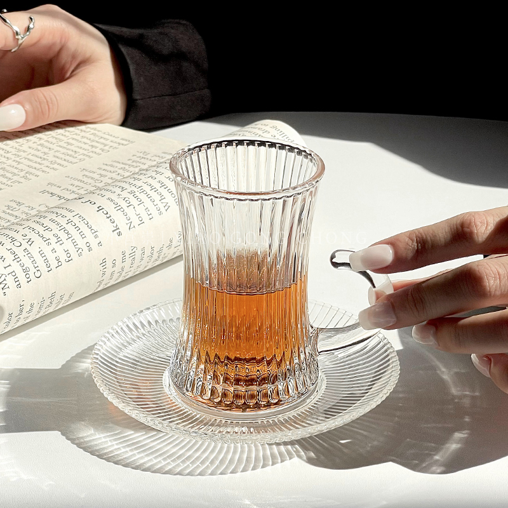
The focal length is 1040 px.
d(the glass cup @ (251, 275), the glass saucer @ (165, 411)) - 6 cm.
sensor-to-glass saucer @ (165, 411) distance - 40 cm.
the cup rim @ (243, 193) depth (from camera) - 38 cm.
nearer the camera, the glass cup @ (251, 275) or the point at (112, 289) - The glass cup @ (251, 275).
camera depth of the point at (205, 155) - 42 cm.
